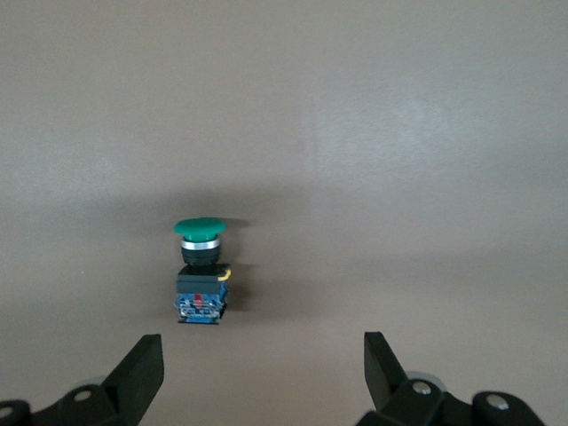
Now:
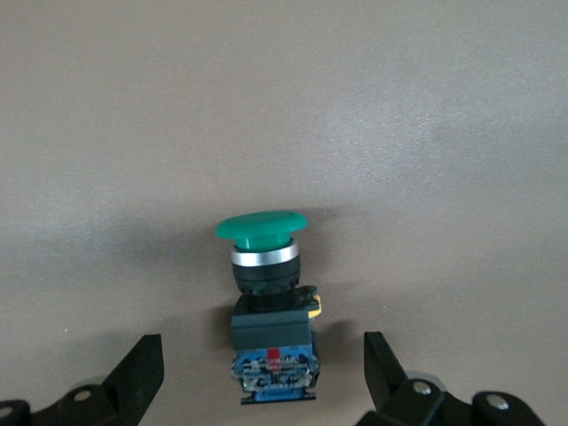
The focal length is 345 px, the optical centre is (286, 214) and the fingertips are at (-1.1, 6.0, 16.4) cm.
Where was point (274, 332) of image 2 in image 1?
[199, 286]
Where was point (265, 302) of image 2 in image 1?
[196, 269]
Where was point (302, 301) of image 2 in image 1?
[218, 271]
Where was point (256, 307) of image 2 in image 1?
[191, 271]
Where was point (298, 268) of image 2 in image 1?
[218, 252]
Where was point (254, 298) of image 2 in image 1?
[190, 266]
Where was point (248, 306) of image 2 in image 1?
[187, 270]
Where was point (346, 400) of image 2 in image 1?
[235, 328]
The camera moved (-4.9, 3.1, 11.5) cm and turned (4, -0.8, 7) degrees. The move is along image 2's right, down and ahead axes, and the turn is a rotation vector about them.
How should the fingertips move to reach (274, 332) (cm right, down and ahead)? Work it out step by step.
In image 1: (199, 286)
Lens distortion: small
With the camera's turn undone = (199, 286) rotated by (-4, 0.8, -7) degrees = (214, 321)
Parallax in x = 214 - 274 = -60 px
Pixels from centre = 214 - 286 = -72 px
Depth = (focal length * move right - pixels from centre * move ahead) / parallax = (345 * (-4.9) - (-72) * 11.5) / (-60) = (-1690.5 - (-828)) / (-60) = -862.5 / (-60) = 14.4 cm
Right of the camera = (x - centre x) * depth / focal length = (274 - 286) * 14.4 / 345 = -0.5 cm
Down from the camera = (y - centre y) * depth / focal length = (332 - 214) * 14.4 / 345 = 4.9 cm
Offset = (right, down, depth) - fingertips = (-0.5, 4.9, 14.4) - (-1.1, 6.0, 16.4) = (0.6, -1.1, -2.0) cm
Between the fingers? maybe
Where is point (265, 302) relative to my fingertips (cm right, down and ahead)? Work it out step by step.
In image 1: (196, 269)
Lens distortion: small
With the camera's turn undone = (196, 269) rotated by (-4, 0.8, -7) degrees = (209, 304)
Parallax in x = 209 - 265 = -56 px
Pixels from centre = 209 - 286 = -77 px
Depth = (focal length * move right - pixels from centre * move ahead) / parallax = (345 * (-4.9) - (-77) * 11.5) / (-56) = (-1690.5 - (-885.5)) / (-56) = -805 / (-56) = 14.4 cm
Right of the camera = (x - centre x) * depth / focal length = (265 - 286) * 14.4 / 345 = -0.9 cm
Down from the camera = (y - centre y) * depth / focal length = (302 - 214) * 14.4 / 345 = 3.7 cm
Offset = (right, down, depth) - fingertips = (-0.9, 3.7, 14.4) - (-1.1, 6.0, 16.4) = (0.2, -2.3, -2.0) cm
Between the fingers? no
